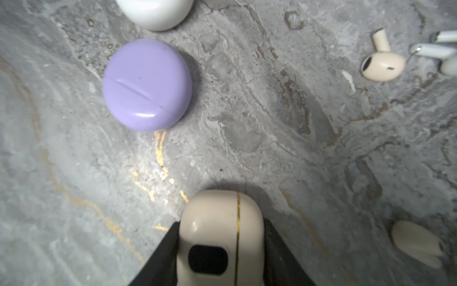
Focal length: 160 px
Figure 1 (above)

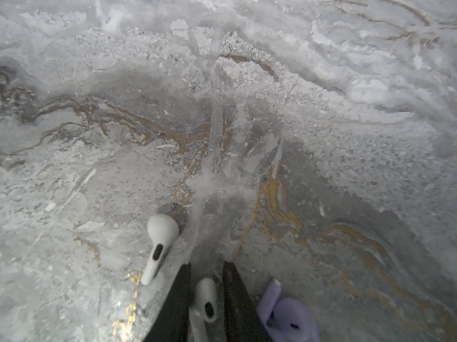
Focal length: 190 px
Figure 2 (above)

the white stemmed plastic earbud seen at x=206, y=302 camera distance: 8.9 cm
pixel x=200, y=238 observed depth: 10.2 cm
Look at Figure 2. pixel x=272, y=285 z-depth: 9.9 cm
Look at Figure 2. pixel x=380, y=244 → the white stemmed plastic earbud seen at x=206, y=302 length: 9.3 cm
